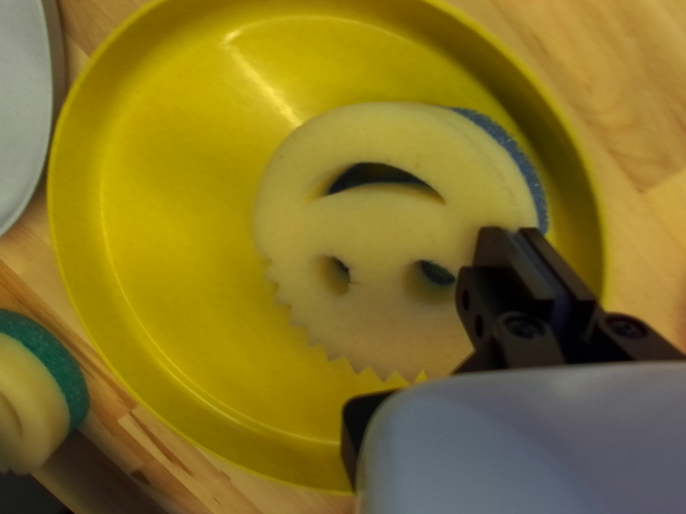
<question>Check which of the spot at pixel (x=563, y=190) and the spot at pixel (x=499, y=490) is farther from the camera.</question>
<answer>spot at pixel (x=563, y=190)</answer>
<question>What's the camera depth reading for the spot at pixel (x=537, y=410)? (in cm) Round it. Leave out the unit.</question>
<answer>8</answer>
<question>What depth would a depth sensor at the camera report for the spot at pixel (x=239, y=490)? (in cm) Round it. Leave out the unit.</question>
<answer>33</answer>
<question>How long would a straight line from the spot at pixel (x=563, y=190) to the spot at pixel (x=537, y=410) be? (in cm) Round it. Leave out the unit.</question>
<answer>15</answer>
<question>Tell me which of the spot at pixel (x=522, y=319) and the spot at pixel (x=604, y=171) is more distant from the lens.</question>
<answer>spot at pixel (x=604, y=171)</answer>
